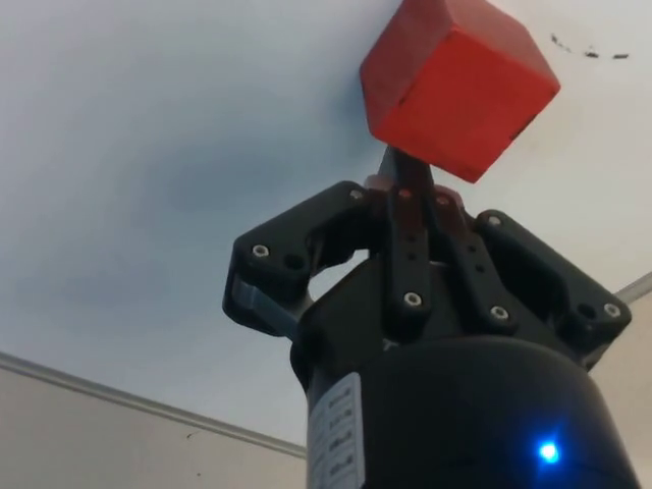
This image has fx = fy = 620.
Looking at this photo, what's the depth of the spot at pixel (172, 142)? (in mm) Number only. 298
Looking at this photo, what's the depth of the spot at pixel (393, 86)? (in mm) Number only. 217
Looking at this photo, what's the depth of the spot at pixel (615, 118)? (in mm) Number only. 307
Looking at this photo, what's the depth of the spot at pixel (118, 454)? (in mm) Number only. 518
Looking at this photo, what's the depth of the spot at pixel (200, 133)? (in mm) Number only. 296
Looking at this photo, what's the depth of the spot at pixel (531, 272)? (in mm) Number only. 181
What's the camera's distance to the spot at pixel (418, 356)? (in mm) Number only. 122
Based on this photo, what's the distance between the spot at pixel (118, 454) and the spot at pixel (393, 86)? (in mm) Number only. 423
